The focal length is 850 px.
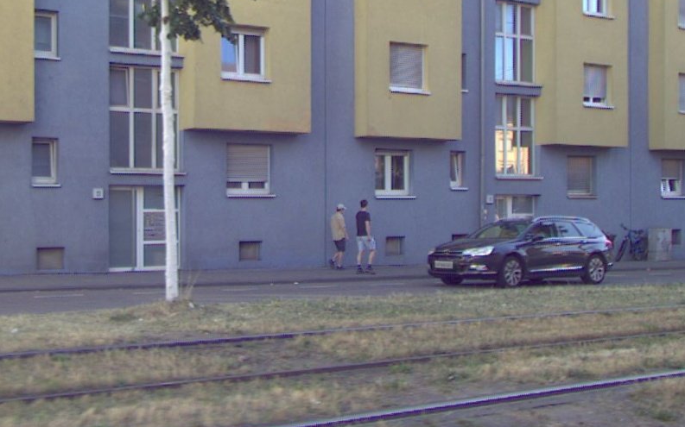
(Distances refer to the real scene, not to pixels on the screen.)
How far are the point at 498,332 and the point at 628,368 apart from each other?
187cm

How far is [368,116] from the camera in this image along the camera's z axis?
23.2 meters

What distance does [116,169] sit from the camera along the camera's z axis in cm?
1943

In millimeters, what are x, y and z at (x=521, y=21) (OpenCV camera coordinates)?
(5542, -5878, 28281)

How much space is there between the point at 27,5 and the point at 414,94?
36.1 ft

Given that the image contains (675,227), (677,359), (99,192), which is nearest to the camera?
(677,359)

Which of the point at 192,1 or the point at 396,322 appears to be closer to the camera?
the point at 396,322

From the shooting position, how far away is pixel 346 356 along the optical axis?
744cm

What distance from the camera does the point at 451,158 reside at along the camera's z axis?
26349 mm

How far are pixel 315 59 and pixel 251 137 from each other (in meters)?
2.73

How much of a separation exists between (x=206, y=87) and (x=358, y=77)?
4821 mm

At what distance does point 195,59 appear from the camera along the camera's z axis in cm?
2001

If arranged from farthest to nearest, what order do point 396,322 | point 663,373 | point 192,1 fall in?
point 192,1 > point 396,322 > point 663,373

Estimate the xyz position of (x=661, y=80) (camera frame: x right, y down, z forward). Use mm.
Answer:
(10493, -4311, 30766)

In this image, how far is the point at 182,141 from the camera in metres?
20.5

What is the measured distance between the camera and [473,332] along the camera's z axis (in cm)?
882

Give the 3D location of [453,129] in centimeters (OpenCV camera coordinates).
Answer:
(304, -230, 2504)

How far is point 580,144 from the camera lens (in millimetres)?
29309

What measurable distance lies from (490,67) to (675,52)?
8221mm

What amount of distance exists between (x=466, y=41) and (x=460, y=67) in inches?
30.2

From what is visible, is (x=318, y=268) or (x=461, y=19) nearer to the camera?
(x=318, y=268)

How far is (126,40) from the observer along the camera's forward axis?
64.7 ft

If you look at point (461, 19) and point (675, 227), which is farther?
point (675, 227)
